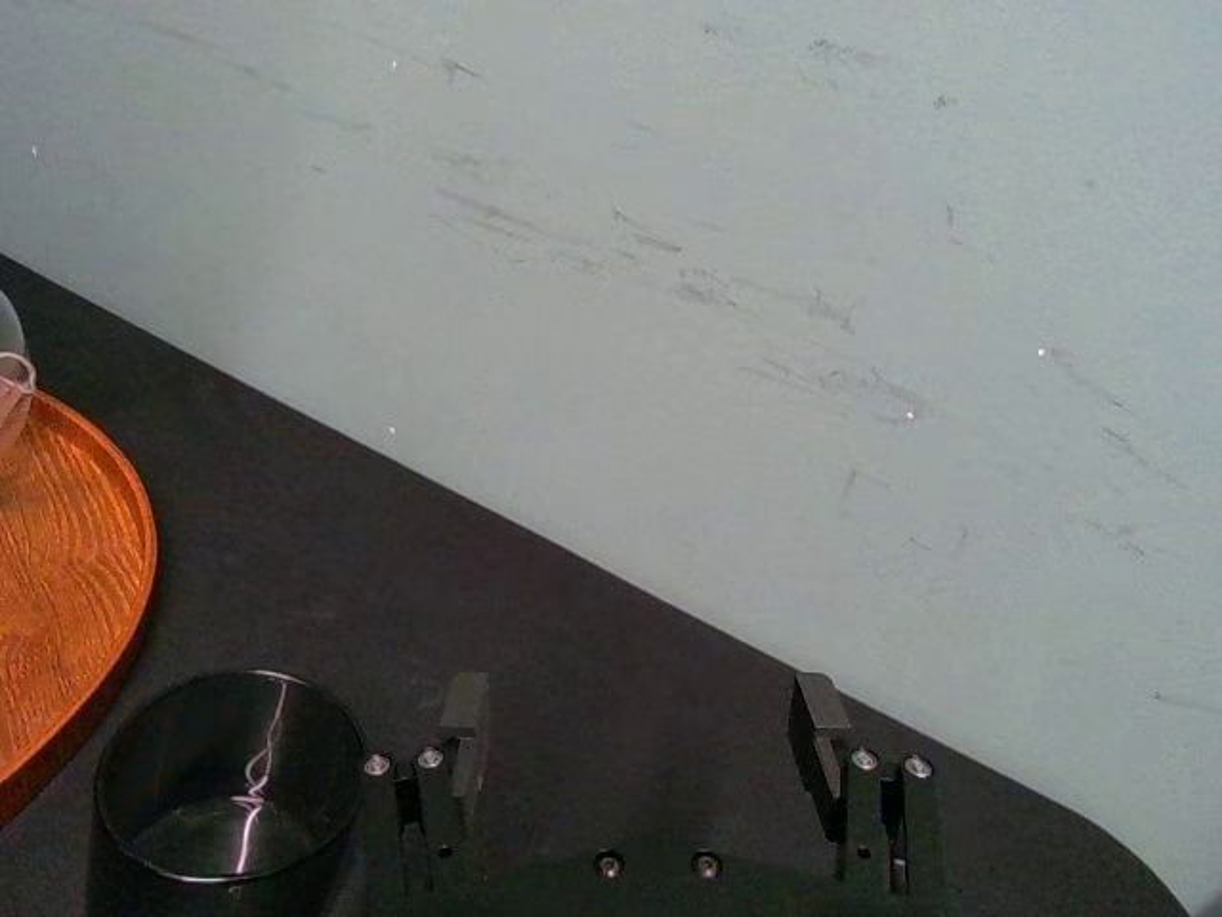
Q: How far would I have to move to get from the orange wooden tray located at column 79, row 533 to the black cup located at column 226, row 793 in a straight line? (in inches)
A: 5.8 in
